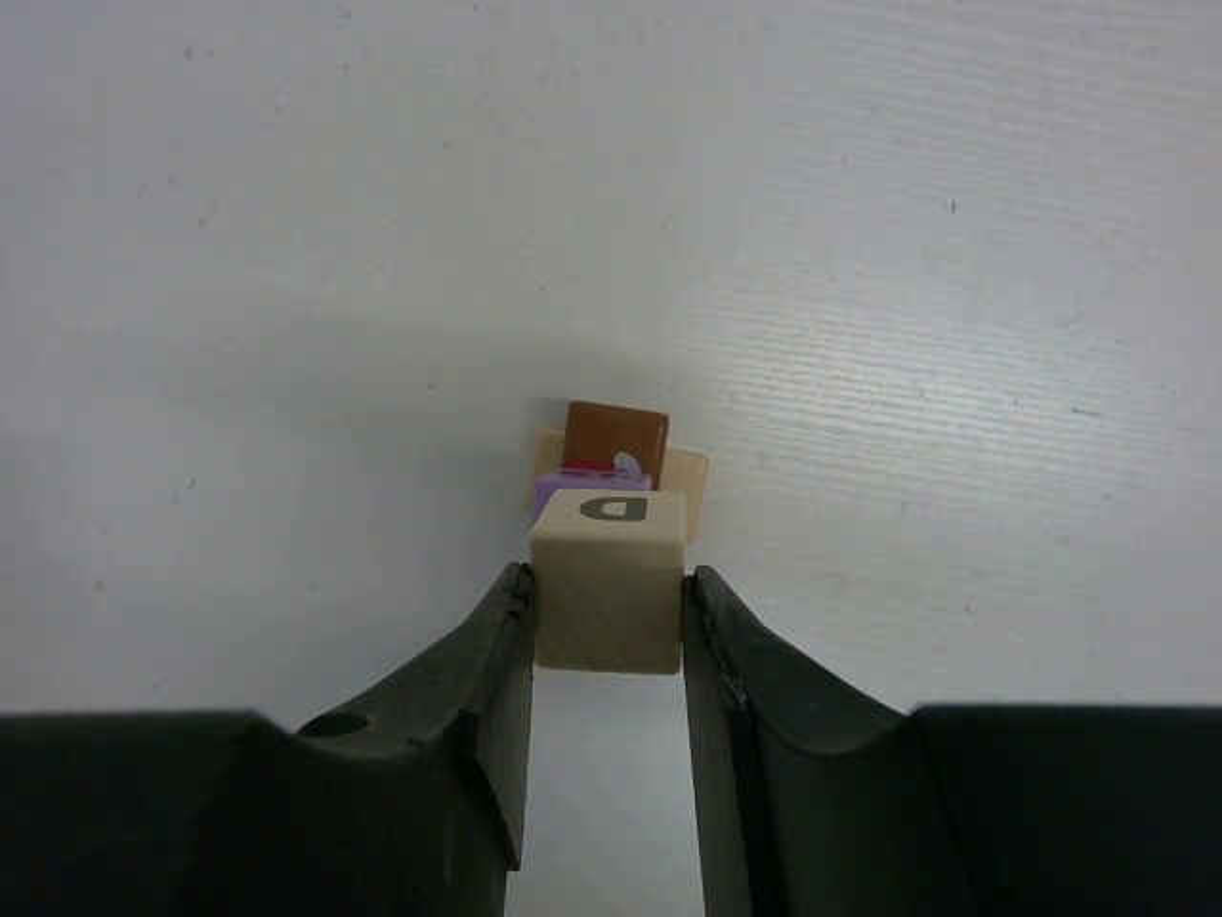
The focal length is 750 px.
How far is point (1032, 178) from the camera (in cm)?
24.3
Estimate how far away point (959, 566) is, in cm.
25.6
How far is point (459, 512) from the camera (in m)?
0.269
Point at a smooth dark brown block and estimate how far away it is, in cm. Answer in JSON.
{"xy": [608, 438], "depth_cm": 22.2}
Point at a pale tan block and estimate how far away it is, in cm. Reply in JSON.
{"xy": [608, 574], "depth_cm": 13.8}
